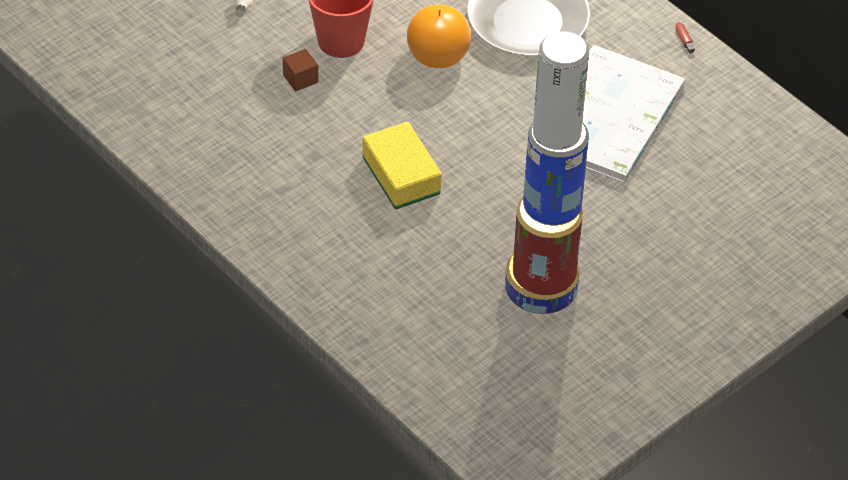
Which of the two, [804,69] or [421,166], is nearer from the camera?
[421,166]

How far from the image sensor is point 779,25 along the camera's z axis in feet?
12.35

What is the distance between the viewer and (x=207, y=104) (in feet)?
10.50

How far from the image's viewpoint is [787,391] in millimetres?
3921

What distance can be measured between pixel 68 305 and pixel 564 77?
1489 mm

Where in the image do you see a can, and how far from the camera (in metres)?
[560, 90], 2.725 metres

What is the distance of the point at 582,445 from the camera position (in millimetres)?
2878

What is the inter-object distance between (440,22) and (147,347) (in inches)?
38.29

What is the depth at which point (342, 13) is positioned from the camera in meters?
3.28

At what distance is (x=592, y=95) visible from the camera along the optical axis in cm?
320.3

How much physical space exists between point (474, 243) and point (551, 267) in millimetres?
163

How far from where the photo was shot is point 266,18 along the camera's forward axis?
3298 millimetres

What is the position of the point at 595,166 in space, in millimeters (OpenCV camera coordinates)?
(206, -88, 3136)

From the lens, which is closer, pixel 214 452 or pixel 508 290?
pixel 508 290

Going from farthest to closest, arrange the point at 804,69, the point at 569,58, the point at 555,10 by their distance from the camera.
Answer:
the point at 804,69, the point at 555,10, the point at 569,58

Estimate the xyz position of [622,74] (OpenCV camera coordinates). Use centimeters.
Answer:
(24.6, -20.5, 322.7)

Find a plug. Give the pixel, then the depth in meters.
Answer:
(684, 37), 3.275 meters

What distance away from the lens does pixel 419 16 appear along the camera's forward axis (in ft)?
10.53

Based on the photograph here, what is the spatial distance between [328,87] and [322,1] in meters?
0.11
